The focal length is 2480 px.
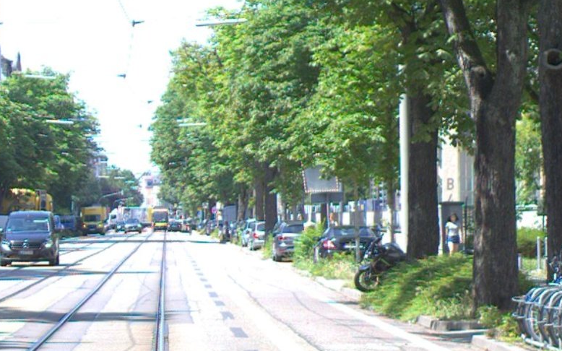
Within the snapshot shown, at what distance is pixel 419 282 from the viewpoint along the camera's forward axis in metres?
42.6

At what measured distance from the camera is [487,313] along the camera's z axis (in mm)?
35805

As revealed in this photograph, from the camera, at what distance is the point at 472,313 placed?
118ft

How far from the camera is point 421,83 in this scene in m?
45.8

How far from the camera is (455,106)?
44.1 m

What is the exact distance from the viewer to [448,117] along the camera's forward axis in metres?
47.6
